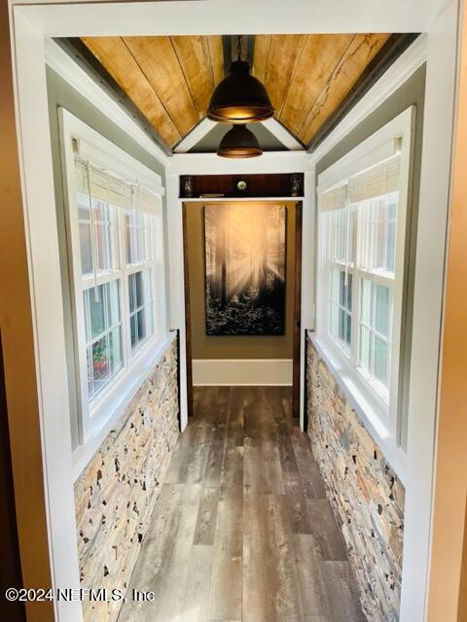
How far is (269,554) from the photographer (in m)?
2.58

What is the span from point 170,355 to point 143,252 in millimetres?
1057

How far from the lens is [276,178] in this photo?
13.1ft

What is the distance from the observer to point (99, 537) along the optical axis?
1.94m

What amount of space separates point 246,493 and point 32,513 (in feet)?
7.38

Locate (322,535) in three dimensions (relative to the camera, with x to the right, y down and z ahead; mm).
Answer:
(564, 1420, 2748)

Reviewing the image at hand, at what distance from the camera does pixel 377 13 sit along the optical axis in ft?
3.68

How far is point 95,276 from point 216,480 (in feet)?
6.70

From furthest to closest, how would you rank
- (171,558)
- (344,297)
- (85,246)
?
(344,297)
(171,558)
(85,246)

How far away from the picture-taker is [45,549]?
1.25 metres

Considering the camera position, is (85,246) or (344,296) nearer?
(85,246)

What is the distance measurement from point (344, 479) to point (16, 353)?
7.07 feet

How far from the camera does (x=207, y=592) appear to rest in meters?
2.31

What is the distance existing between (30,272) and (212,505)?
2.45 metres

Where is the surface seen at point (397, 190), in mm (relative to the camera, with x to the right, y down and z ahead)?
(717, -525, 1898)

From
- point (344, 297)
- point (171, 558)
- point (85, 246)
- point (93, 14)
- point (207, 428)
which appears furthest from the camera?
point (207, 428)

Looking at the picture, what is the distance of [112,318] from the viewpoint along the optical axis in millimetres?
2490

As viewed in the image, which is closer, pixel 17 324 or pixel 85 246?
pixel 17 324

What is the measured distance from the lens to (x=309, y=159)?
12.6 ft

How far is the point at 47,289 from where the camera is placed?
1.25m

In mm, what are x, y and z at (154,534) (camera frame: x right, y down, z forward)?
(-509, 1435, 2789)

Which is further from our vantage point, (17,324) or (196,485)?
(196,485)

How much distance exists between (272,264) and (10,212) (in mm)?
4341
